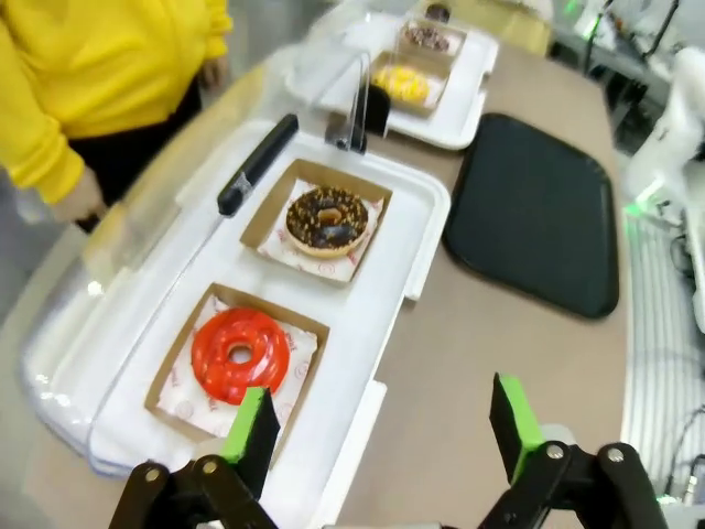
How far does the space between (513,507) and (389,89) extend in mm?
624

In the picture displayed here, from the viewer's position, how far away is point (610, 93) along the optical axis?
160.1cm

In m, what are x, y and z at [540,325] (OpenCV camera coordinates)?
(0.223, 0.065, 0.435)

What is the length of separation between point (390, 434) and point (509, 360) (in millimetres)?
156

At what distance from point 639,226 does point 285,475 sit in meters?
0.89

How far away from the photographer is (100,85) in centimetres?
45.5

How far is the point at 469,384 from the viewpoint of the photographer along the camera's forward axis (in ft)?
1.28

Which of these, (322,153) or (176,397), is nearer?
(176,397)

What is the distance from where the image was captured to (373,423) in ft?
1.13

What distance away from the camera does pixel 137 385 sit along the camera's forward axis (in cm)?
34.6

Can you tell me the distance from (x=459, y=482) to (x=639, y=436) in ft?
1.36

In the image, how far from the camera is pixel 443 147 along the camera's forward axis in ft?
1.81

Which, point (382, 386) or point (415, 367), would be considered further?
point (415, 367)

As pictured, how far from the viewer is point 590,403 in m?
0.39

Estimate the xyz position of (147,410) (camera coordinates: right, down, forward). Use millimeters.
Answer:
(-197, 134, 332)

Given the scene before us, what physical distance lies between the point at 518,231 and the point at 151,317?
466 millimetres

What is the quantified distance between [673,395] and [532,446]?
72.9cm

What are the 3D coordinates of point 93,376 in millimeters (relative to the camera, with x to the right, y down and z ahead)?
(-270, 110, 345)

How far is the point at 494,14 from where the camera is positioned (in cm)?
131.9

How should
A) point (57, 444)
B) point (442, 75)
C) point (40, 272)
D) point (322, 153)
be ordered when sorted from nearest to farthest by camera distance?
point (57, 444), point (322, 153), point (442, 75), point (40, 272)

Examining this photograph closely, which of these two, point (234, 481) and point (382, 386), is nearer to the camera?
point (234, 481)

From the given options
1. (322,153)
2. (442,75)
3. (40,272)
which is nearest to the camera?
(322,153)

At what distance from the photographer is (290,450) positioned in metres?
0.33
